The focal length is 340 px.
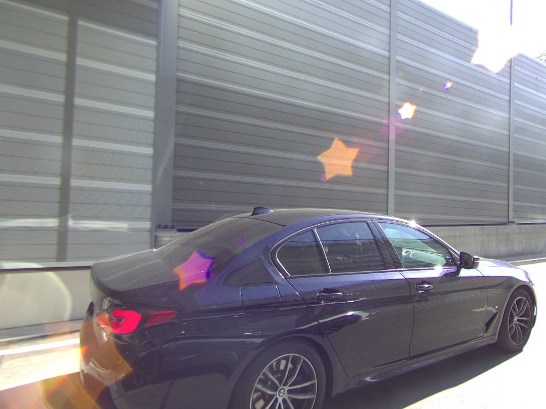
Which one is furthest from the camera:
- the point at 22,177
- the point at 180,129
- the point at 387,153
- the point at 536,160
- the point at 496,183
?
the point at 536,160

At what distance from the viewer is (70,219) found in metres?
4.35

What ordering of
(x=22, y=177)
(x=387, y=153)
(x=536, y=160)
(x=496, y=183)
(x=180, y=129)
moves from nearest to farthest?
1. (x=22, y=177)
2. (x=180, y=129)
3. (x=387, y=153)
4. (x=496, y=183)
5. (x=536, y=160)

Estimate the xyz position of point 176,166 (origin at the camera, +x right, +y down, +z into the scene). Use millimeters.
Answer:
(-1516, -573, 5336)

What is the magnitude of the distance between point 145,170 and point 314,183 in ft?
10.4

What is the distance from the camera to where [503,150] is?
32.2 ft

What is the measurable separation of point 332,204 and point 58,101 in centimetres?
478

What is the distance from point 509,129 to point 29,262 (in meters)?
12.0

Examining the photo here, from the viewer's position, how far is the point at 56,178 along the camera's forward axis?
14.1 feet

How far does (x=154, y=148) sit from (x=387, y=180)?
5028 mm

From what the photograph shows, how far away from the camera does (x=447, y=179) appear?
8566mm

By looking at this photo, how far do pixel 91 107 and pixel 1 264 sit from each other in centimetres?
210

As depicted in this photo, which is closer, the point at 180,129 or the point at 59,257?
the point at 59,257

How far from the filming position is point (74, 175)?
4368mm

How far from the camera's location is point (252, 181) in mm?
5927

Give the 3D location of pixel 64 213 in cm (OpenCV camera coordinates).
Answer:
(-264, 12, 433)

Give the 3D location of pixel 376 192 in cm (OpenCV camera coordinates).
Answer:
(228, -26, 731)

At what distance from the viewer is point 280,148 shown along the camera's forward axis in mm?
6219

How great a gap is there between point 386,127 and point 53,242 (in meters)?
6.56

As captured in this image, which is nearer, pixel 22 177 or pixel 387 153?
pixel 22 177

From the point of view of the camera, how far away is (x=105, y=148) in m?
4.55

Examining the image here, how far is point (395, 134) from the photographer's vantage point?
301 inches

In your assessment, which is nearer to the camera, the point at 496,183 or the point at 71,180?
the point at 71,180
